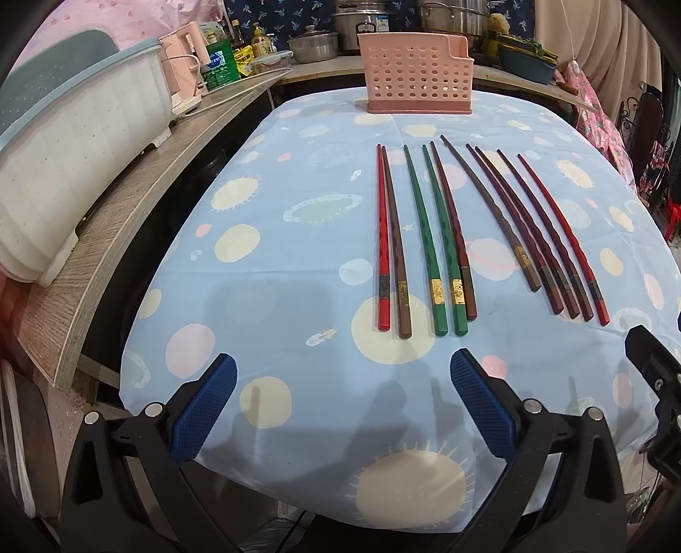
- What distance separates the spot at pixel (401, 329) from the camera? In centimetres, please. Digits only.
= 15.8
- What distance separates the spot at pixel (203, 249) from the camera? In centimetres, please. Digits only.
= 23.4
- What distance separates the spot at pixel (226, 407) from the camera? In centimetres, please. Digits only.
= 14.3
- What distance separates the spot at pixel (190, 352) from the camera? In centimetres, please. Digits only.
= 17.1
